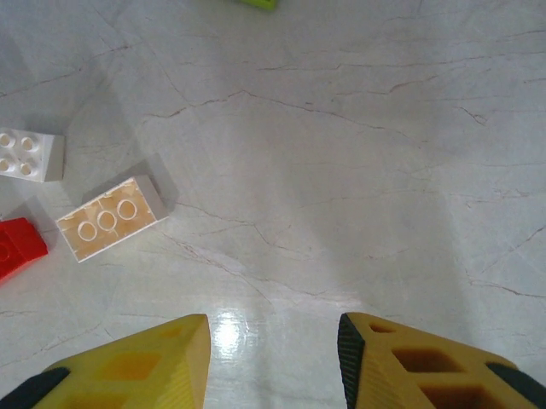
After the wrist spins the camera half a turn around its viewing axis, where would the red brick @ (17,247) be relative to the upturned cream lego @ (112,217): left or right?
Right
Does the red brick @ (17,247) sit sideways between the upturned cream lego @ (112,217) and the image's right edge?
No
